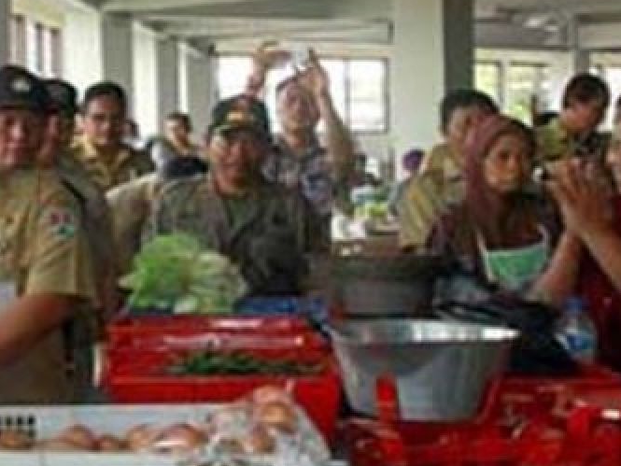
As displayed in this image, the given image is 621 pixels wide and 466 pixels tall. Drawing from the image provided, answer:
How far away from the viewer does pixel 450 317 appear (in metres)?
2.84

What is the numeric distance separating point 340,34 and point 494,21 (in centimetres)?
185

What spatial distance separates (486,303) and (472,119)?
2465 millimetres

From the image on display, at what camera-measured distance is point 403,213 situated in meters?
5.65

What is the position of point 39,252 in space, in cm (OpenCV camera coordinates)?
(-55, 4, 321)

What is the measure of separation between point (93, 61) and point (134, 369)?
30.5 ft

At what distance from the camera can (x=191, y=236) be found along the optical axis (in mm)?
4284

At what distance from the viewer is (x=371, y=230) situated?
8200 millimetres

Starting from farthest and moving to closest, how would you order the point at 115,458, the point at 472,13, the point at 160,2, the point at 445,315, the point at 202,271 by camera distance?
the point at 160,2 > the point at 472,13 > the point at 202,271 > the point at 445,315 > the point at 115,458

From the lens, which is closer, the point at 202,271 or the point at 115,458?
the point at 115,458

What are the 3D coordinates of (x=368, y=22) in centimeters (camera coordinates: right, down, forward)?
(51, -185, 1408)

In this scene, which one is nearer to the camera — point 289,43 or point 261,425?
point 261,425

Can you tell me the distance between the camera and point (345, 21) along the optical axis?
1394 cm

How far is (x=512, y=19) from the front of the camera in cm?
1742

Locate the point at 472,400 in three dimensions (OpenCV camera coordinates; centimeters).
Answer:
(24, 24, 232)

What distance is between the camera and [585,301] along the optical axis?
10.00 feet

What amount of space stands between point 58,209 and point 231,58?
48.8ft

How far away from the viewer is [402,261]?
322 cm

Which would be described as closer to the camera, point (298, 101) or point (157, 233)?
point (157, 233)

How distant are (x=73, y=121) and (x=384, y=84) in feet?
51.4

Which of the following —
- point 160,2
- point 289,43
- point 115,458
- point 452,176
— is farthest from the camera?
point 289,43

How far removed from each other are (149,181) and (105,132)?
1.35 feet

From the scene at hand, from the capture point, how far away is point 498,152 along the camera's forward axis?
3853 millimetres
